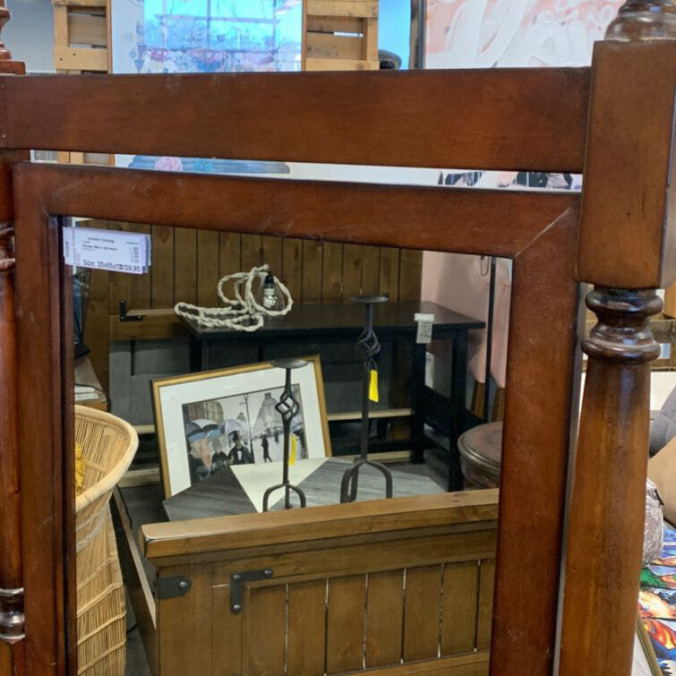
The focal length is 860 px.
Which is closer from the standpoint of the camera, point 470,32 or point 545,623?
point 545,623

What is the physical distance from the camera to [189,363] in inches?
33.9

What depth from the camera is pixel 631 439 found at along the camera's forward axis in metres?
0.62

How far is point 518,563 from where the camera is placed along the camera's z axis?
2.32ft

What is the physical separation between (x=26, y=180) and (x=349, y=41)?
2.02 meters

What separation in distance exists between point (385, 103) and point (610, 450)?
1.01 ft

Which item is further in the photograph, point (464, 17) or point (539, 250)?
point (464, 17)

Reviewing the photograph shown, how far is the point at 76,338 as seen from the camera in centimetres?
93

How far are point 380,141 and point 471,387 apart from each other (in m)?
0.23

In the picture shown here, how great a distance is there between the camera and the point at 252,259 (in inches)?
32.2

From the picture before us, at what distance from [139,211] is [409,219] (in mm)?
294

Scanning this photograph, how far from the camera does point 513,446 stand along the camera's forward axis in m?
0.69

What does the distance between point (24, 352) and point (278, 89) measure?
16.7 inches

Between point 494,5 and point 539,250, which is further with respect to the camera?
point 494,5

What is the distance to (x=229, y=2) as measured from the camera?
8.11 ft

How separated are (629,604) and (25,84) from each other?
730 millimetres

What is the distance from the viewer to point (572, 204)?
0.62 m

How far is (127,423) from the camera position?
2.97 feet

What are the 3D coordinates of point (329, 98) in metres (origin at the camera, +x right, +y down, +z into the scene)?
(-0.01, -0.19, 0.69)

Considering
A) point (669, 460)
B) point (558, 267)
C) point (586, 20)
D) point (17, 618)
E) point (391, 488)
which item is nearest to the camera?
point (558, 267)

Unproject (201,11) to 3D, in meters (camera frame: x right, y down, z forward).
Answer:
(-0.38, -0.92, 2.38)

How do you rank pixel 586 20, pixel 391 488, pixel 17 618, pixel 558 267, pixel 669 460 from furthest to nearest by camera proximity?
pixel 586 20
pixel 669 460
pixel 17 618
pixel 391 488
pixel 558 267

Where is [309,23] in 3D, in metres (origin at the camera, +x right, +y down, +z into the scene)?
(-0.09, -0.99, 2.68)
